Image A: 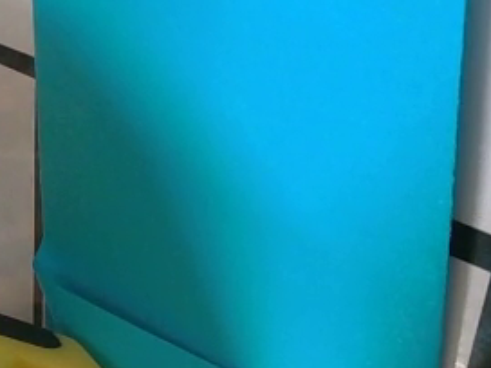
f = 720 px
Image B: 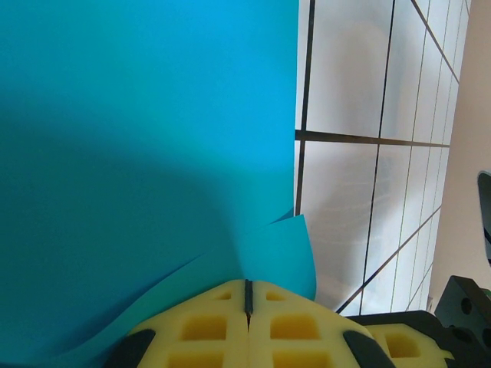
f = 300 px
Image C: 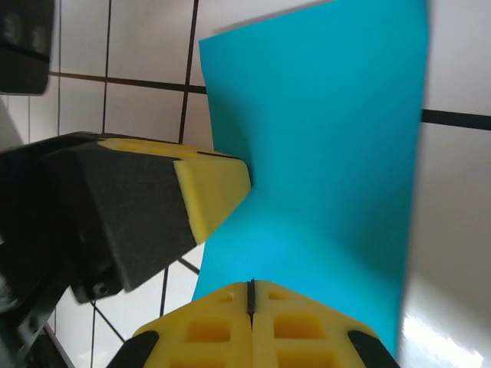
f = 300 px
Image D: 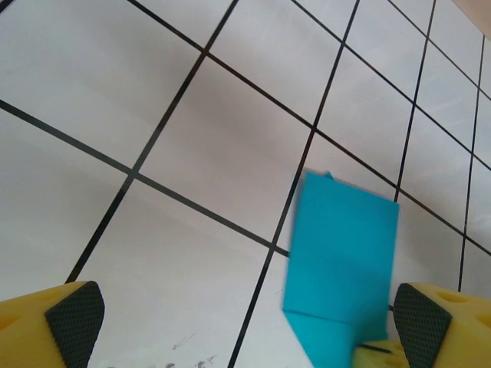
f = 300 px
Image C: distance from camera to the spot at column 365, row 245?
The scene depth at the spot at column 365, row 245 is 110 mm.

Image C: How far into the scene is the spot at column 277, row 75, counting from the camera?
The camera's distance to the spot at column 277, row 75 comes out to 129 mm.

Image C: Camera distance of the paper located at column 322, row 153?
The z-distance from the camera to the paper located at column 322, row 153 is 118 mm.

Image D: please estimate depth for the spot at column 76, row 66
The range from the camera to the spot at column 76, row 66 is 169 mm.

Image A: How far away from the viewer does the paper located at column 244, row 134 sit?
From the lens, the paper located at column 244, row 134 is about 99 mm away.

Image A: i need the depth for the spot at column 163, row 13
Looking through the camera, the spot at column 163, row 13 is about 109 mm away.

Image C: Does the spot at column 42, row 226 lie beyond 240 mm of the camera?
no

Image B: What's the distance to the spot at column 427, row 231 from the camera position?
The distance between the lens and the spot at column 427, row 231 is 423 mm.

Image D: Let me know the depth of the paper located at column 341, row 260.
The scene depth at the paper located at column 341, row 260 is 225 mm.

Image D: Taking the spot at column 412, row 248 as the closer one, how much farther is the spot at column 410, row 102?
The distance from the camera to the spot at column 410, row 102 exceeds that to the spot at column 412, row 248 by 41 mm.

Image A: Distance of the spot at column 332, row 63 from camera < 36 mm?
no

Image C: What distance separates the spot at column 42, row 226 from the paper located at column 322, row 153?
The direct distance between the spot at column 42, row 226 and the paper located at column 322, row 153 works out to 103 mm.

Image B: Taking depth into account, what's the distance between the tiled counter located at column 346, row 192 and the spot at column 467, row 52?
As the crow flies, the tiled counter located at column 346, row 192 to the spot at column 467, row 52 is 523 mm.

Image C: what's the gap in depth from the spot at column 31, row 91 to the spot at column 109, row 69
The depth of the spot at column 109, row 69 exceeds that of the spot at column 31, row 91 by 109 mm.

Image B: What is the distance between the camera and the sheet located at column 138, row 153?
The estimated depth of the sheet located at column 138, row 153 from the camera is 65 mm.

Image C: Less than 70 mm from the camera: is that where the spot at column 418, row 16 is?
no

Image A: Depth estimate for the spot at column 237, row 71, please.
Along the camera's viewing axis, the spot at column 237, row 71 is 99 mm out.

